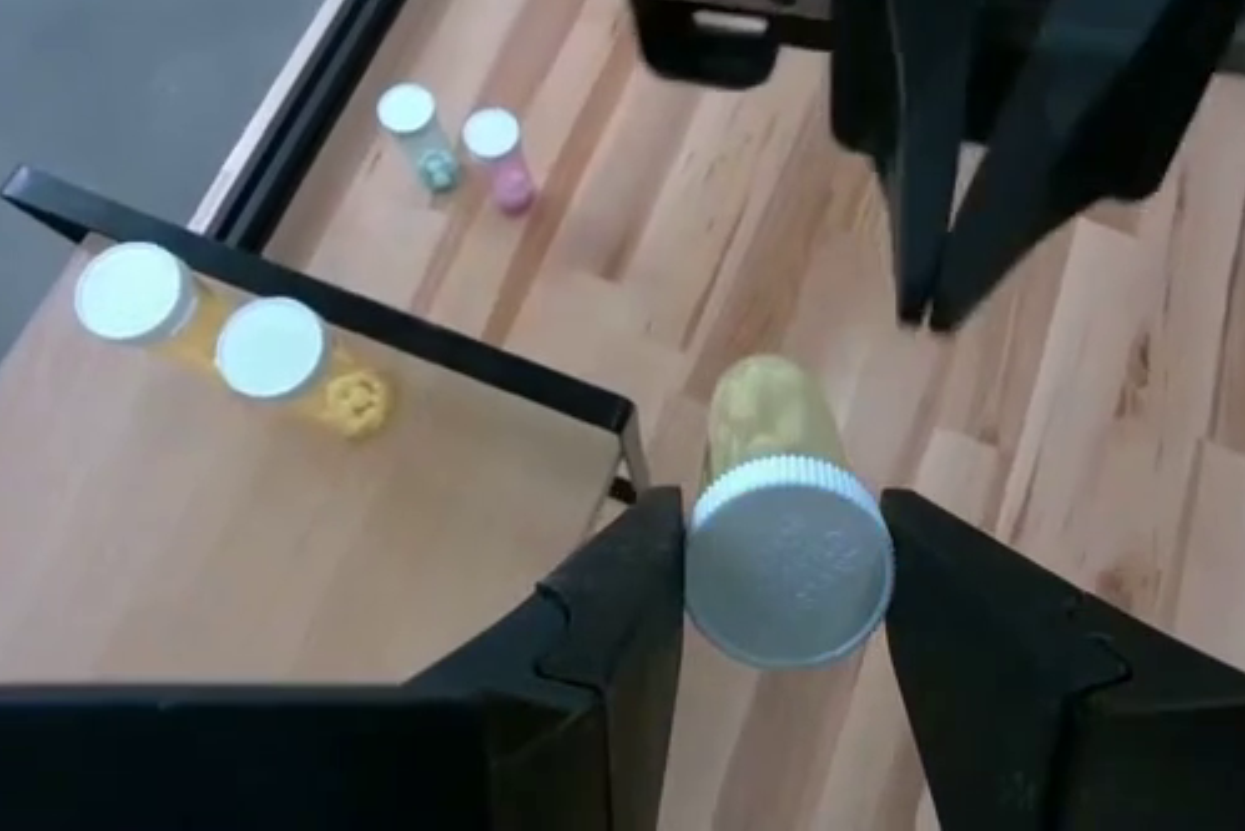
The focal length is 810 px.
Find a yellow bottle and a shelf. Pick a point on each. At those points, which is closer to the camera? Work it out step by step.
Yellow bottle: at (774, 495), depth ≈ 9.7 cm
Shelf: at (193, 532), depth ≈ 24.9 cm
Comparison: 9.7 < 24.9
Closer to the camera: yellow bottle
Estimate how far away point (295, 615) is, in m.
0.24
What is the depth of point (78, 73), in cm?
136.2
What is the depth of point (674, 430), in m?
0.41
